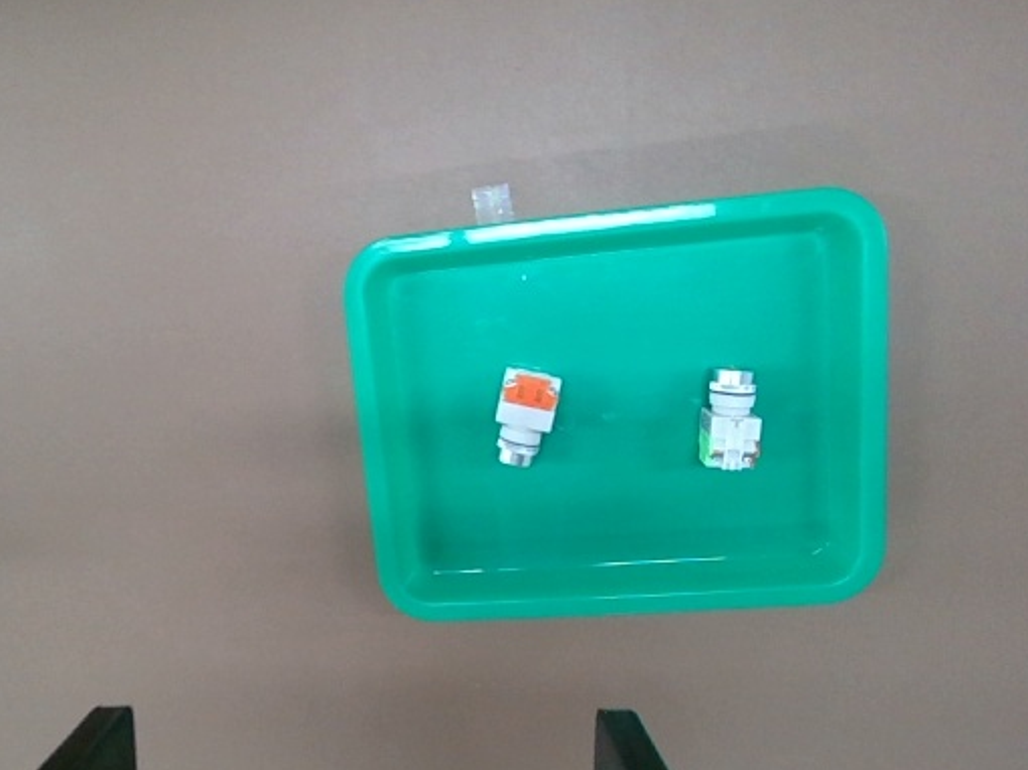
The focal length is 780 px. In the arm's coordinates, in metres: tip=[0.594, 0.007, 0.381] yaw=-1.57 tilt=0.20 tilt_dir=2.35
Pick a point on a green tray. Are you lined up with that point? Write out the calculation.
Green tray: at (627, 303)
Where the gripper would land: (484, 392)
Gap right in the picture: about 0.093 m
Gap up in the picture: about 0.061 m
Picture right, in the arm's axes = (cos(yaw), sin(yaw)) = (cos(-1.57), sin(-1.57)) = (0.001, -1.000)
Picture up, in the arm's axes = (-sin(yaw), cos(yaw)) = (1.000, 0.001)
Move = gap right * picture right + gap up * picture up = 0.093 * (0.001, -1.000) + 0.061 * (1.000, 0.001) = (0.061, -0.093) m
New position = tip + move = (0.594, 0.007) + (0.061, -0.093) = (0.655, -0.086) m
Distance to move = sqrt(0.061^2 + (-0.093)^2) = 0.111 m
Lined up (within 0.02 m)? 0.111 >= 0.02, so no
